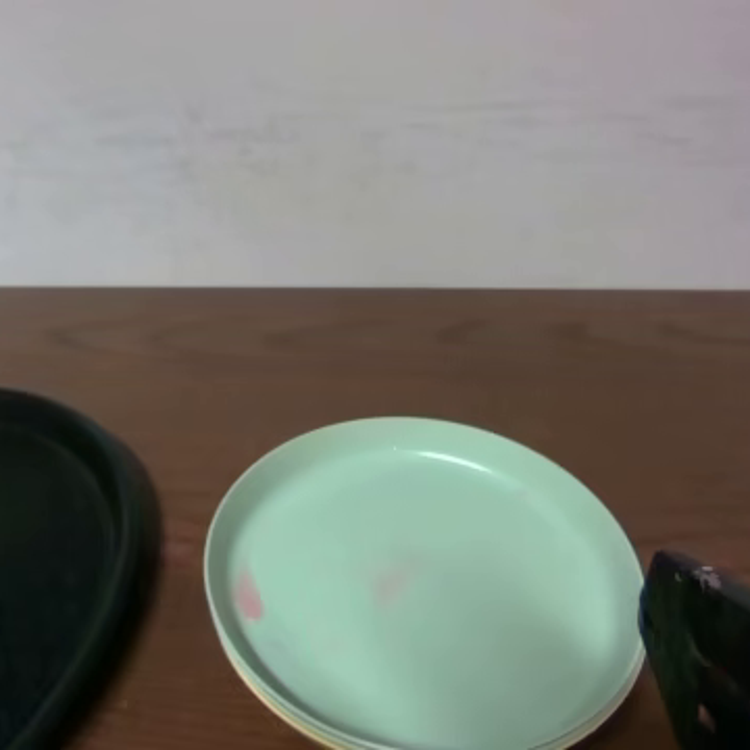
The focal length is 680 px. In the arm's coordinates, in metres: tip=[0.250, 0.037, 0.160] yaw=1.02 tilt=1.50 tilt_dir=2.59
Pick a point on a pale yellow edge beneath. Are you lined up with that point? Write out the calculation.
Pale yellow edge beneath: at (290, 715)
Spot straight below the gripper: below the image
Gap right in the image ~ -0.011 m
Gap up in the image ~ 0.088 m
Image right, in the arm's axes = (cos(yaw), sin(yaw)) = (cos(1.02), sin(1.02)) = (0.523, 0.852)
Image up, in the arm's axes = (-sin(yaw), cos(yaw)) = (-0.852, 0.523)
Move = gap right * image right + gap up * image up = -0.011 * (0.523, 0.852) + 0.088 * (-0.852, 0.523) = (-0.081, 0.037) m
Target = tip + move = (0.250, 0.037) + (-0.081, 0.037) = (0.169, 0.074) m
Distance to move = sqrt((-0.081)**2 + 0.037**2) = 0.089 m
Lined up (within 0.02 m)? 0.089 >= 0.02, so no
